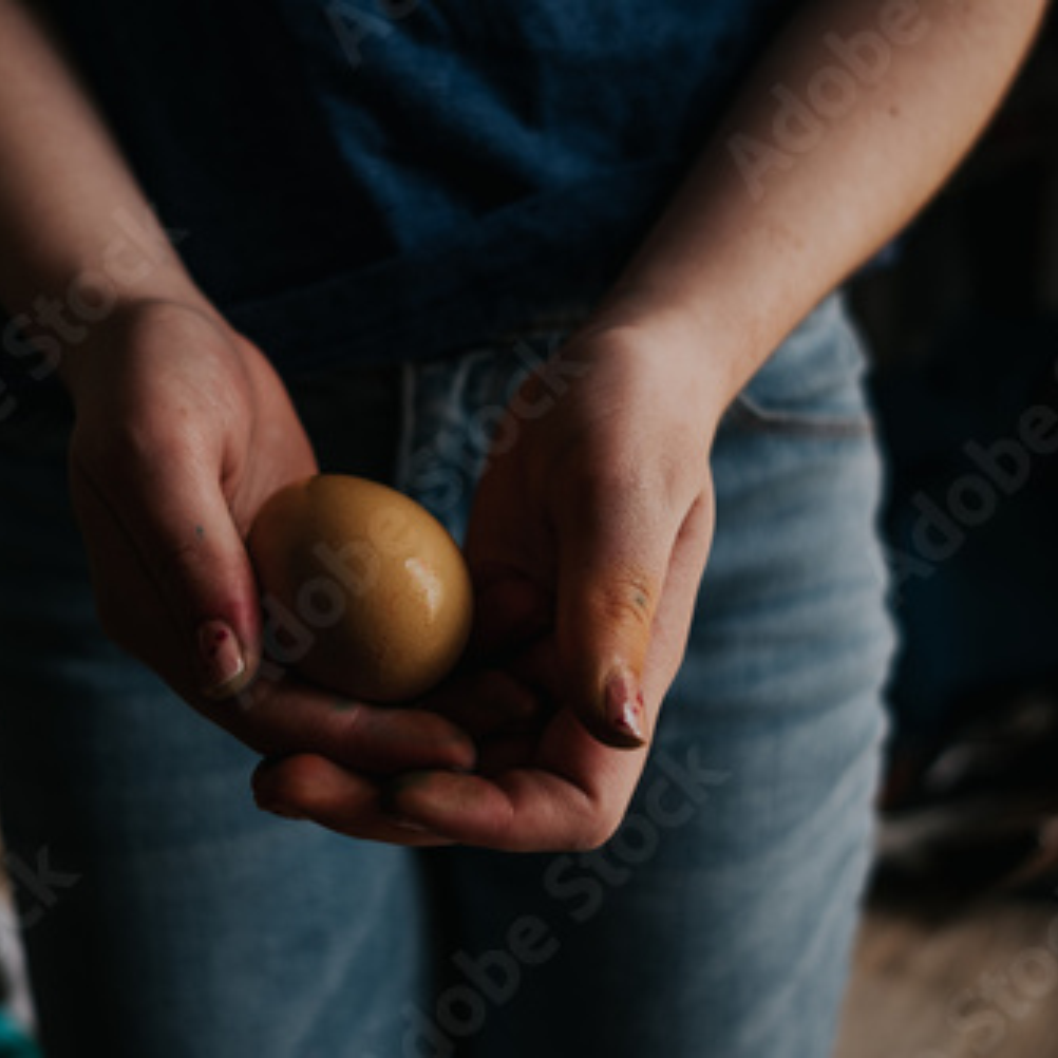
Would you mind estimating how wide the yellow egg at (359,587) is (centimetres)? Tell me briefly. The span of the yellow egg at (359,587) from edge to edge is 4.4 centimetres.
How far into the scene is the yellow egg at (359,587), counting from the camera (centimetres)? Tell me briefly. The camera is separated from the yellow egg at (359,587) by 42.3 centimetres.
